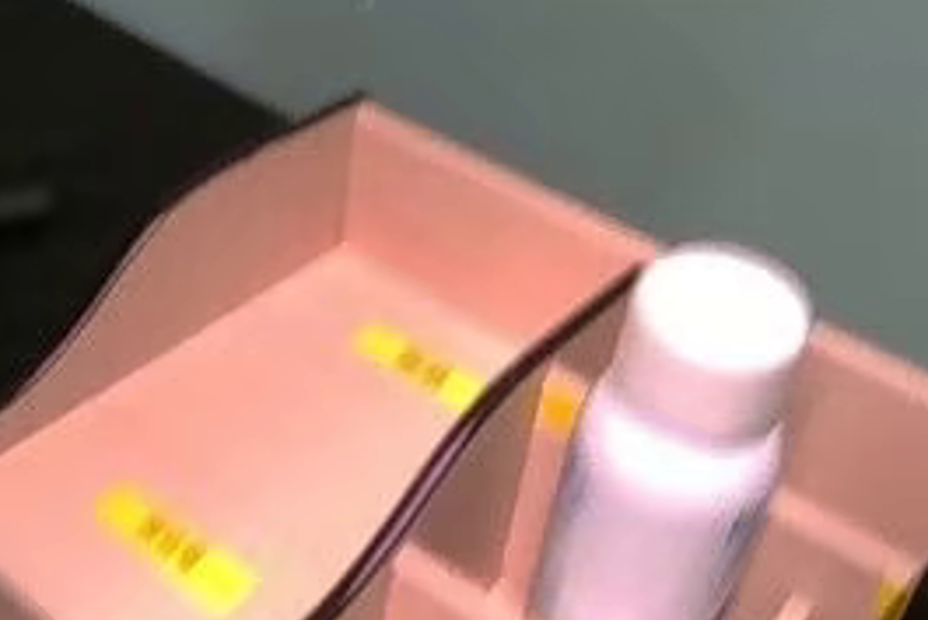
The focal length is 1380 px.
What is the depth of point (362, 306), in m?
0.438
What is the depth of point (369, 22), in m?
0.644
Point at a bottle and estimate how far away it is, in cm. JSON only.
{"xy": [674, 453], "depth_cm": 27.8}
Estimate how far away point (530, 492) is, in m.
0.374
